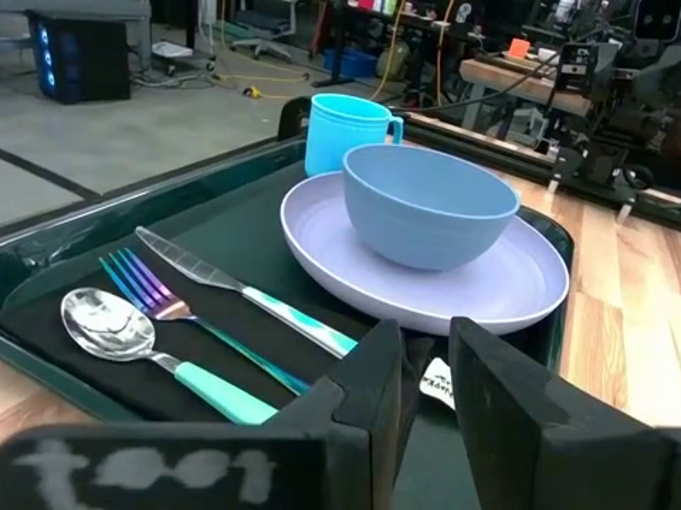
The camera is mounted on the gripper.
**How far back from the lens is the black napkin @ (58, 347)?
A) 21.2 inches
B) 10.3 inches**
B)

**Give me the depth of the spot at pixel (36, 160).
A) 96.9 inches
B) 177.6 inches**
A)

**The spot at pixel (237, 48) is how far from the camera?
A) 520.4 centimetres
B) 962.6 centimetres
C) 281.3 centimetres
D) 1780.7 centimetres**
A)

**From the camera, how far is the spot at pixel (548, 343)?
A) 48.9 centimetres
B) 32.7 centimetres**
B)

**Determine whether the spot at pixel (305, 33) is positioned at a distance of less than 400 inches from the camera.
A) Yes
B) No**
A)

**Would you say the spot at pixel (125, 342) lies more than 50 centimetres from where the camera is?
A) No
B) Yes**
A)

